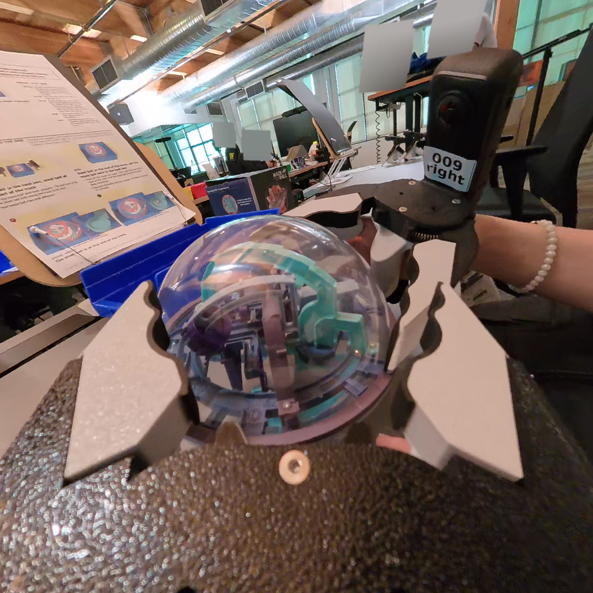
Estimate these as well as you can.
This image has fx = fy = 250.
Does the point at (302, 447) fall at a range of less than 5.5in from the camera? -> yes
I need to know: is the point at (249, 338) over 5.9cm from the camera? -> yes
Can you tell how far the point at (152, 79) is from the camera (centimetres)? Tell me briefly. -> The distance from the camera to the point at (152, 79) is 475.1cm.
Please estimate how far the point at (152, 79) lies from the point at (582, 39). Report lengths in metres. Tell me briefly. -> Measured in 3D, the distance from the point at (152, 79) to the point at (582, 39) is 7.113m.
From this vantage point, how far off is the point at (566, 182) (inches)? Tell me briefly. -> From the lens, the point at (566, 182) is about 33.6in away.
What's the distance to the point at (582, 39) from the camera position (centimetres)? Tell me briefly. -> The estimated depth of the point at (582, 39) from the camera is 371.5cm.
